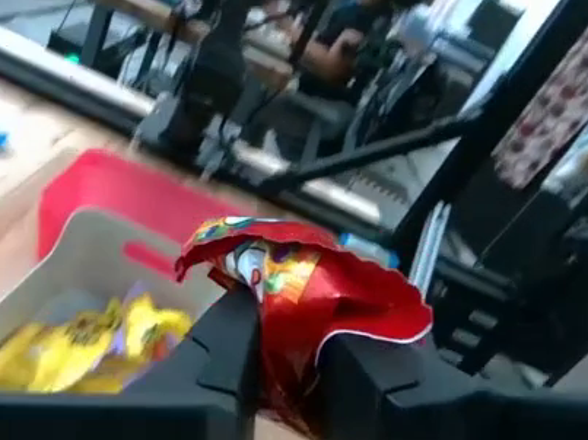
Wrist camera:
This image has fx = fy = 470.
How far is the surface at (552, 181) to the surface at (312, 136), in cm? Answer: Around 154.3 centimeters, point to point.
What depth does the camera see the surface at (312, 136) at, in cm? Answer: Roughly 207.9 centimeters from the viewpoint.
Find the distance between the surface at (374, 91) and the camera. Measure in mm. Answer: About 2083 millimeters from the camera.
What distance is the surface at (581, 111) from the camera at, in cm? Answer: 311.9 centimeters, roughly.
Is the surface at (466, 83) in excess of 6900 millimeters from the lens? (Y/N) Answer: N
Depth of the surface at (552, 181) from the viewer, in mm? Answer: It's roughly 2800 millimeters from the lens.
